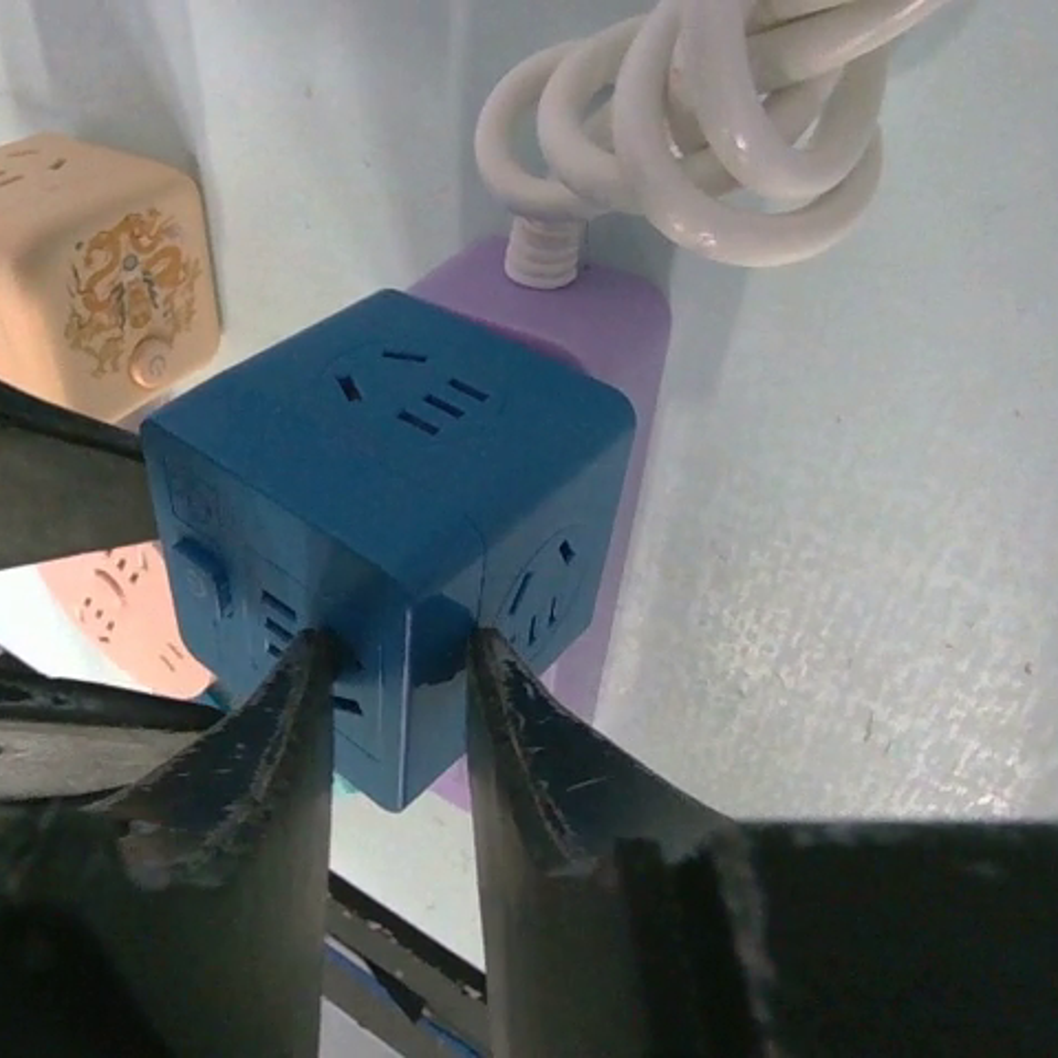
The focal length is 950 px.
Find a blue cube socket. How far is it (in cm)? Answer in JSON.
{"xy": [389, 468], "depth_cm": 14.4}
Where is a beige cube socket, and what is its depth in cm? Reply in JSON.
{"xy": [51, 236], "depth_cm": 21.3}
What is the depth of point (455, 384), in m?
0.160
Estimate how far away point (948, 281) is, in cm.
15.2
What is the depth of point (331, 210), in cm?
22.2
